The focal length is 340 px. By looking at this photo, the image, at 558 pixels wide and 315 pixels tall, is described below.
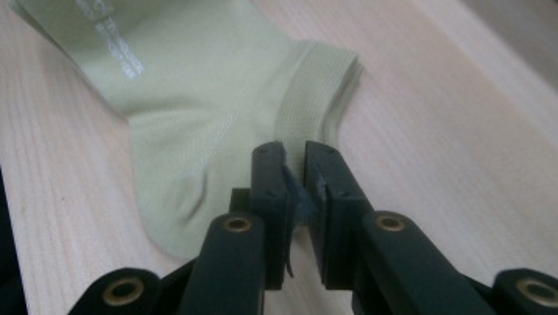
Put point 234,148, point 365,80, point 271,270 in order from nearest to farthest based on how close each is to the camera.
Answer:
point 271,270, point 234,148, point 365,80

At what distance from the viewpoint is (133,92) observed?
0.416 ft

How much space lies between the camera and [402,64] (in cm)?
14.3

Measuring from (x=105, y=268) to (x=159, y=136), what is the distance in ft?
0.175

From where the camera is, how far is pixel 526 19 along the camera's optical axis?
14.8 centimetres

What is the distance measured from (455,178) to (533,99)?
0.047 m

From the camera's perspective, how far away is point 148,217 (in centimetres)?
12.6

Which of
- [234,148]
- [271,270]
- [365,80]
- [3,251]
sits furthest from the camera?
[3,251]

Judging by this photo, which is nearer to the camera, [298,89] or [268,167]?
[268,167]

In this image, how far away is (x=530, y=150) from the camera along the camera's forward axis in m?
0.128

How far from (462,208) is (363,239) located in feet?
0.237

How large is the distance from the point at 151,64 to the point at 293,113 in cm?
6.1

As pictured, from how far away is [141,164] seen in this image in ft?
0.436

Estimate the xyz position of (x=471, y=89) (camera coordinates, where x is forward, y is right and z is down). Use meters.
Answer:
(0.138, 0.076, -0.027)

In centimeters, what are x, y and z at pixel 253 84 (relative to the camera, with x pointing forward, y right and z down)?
(13.1, -1.0, -2.8)

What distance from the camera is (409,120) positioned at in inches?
5.29

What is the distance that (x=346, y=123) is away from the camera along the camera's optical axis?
5.31 inches

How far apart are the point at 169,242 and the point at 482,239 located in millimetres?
109

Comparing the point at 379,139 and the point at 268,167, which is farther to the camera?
the point at 379,139

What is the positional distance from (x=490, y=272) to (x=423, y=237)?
69 millimetres

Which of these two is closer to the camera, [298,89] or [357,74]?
[298,89]

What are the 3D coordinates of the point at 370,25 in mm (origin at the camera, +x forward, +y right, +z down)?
(151, 40, -59)

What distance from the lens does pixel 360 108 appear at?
0.137m
